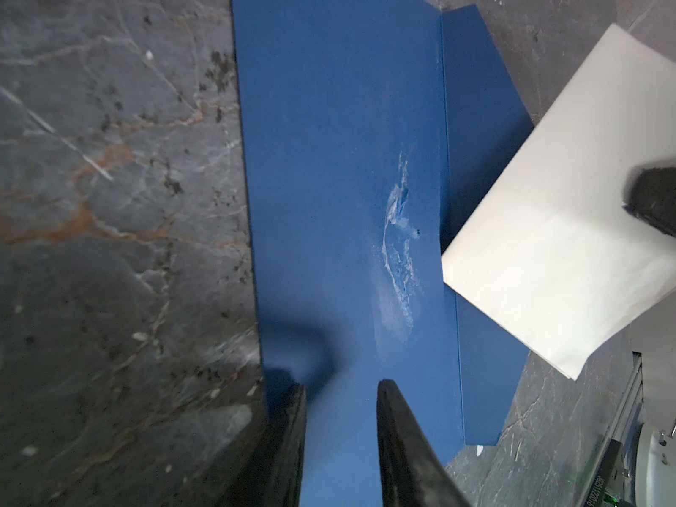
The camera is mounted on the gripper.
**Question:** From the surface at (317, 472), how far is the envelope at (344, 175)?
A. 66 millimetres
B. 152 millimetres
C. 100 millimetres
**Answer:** C

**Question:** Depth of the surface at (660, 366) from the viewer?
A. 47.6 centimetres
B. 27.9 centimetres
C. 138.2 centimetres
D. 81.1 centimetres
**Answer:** A

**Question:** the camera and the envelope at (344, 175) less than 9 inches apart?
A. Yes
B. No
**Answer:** A

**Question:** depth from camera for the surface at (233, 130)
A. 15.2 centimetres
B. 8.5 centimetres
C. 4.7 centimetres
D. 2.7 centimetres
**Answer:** B

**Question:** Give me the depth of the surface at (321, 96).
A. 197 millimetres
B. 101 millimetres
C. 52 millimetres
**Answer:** B

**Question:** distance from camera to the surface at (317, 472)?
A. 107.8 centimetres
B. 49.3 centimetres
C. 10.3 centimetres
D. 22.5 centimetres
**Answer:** C

